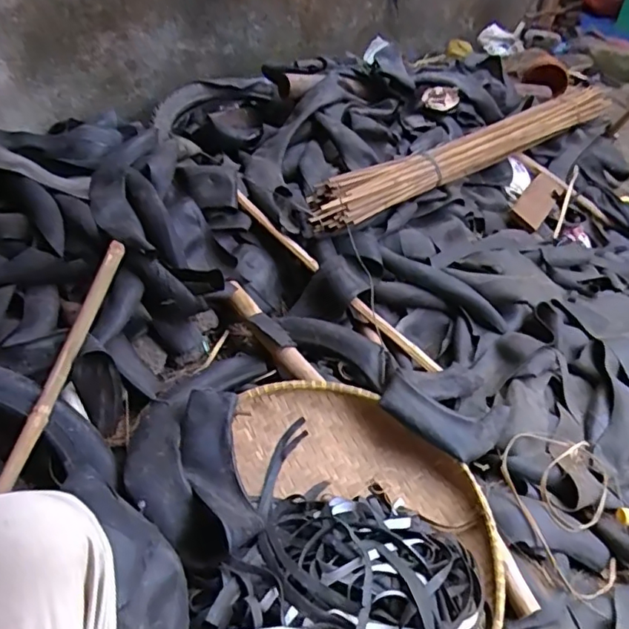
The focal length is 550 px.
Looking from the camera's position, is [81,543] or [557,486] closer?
[81,543]

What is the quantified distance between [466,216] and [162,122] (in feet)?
2.762

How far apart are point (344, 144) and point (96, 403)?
890mm

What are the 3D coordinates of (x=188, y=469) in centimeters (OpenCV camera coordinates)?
(-20.2, 24.8, 88.5)

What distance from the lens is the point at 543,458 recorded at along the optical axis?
1.059 metres

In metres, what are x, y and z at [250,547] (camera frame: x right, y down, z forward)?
(-0.095, 0.343, 0.820)

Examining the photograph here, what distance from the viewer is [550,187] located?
1.626m

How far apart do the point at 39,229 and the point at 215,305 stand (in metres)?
0.361

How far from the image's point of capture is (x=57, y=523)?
0.391 m

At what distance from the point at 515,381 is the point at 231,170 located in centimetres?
79.4

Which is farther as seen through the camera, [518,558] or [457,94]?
[457,94]

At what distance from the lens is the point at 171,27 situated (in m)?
1.538

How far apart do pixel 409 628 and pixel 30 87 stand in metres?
1.228

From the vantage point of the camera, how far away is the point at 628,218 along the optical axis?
5.404 ft

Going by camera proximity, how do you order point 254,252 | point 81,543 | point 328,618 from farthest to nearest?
point 254,252
point 328,618
point 81,543

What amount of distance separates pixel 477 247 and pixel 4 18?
1.165 meters

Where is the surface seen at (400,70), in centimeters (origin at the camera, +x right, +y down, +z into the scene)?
(26.1, -73.8, 167.5)

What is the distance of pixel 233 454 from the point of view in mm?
908

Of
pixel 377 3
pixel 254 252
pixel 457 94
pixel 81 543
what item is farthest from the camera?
pixel 377 3

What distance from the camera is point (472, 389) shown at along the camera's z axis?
3.555 feet

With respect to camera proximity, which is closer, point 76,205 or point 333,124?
point 76,205

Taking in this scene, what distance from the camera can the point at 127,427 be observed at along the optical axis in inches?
40.51

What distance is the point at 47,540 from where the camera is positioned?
37.9cm
